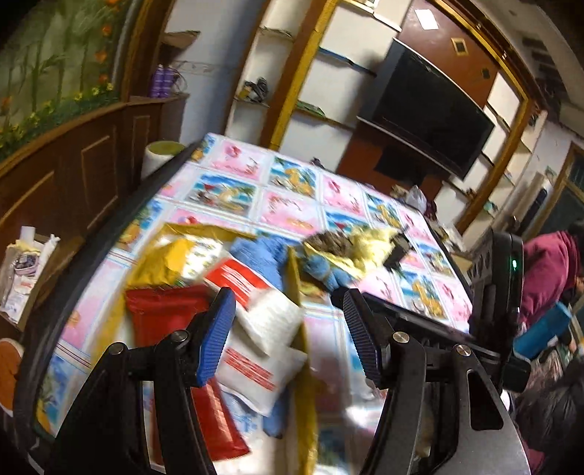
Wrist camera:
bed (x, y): not in view
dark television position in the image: column 428, row 104
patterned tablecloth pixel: column 284, row 207
